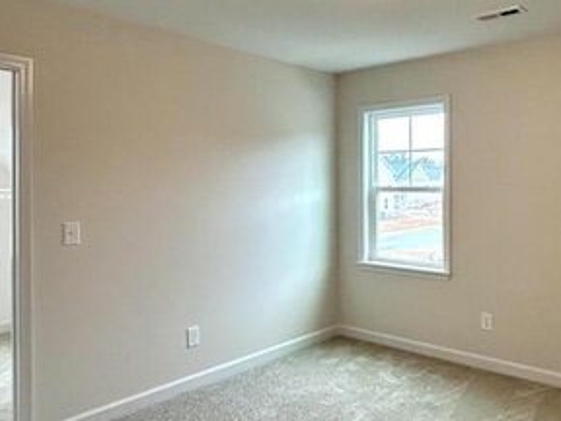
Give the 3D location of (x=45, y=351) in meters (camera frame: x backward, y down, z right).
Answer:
(-3.11, 0.76, -1.25)

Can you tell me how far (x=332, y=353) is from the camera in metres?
4.40

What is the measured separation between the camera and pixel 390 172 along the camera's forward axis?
15.1 ft

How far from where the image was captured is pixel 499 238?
3774 mm

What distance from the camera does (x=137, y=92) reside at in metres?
3.44

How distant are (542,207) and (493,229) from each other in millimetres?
399

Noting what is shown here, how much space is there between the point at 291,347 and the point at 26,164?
8.15 feet

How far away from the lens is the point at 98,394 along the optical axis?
10.9ft

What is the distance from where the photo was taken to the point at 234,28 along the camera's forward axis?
346 centimetres

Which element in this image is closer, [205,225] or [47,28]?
[47,28]

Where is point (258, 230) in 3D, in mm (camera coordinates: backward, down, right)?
(-4215, 150, -147)

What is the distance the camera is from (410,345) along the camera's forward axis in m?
4.36

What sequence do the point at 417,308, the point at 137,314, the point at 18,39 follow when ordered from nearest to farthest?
the point at 18,39 → the point at 137,314 → the point at 417,308

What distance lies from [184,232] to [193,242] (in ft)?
0.35

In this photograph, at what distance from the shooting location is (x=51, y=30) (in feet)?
10.0

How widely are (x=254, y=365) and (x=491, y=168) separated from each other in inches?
91.9

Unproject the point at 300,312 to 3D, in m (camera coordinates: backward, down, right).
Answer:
(-4.58, 0.86, 0.20)

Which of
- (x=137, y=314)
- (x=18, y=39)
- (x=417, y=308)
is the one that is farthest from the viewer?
(x=417, y=308)

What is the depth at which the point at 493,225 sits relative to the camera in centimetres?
380

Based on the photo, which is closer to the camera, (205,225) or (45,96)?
(45,96)

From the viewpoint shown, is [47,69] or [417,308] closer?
[47,69]

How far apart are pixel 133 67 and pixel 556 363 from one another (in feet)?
11.2

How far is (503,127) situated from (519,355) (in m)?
1.65
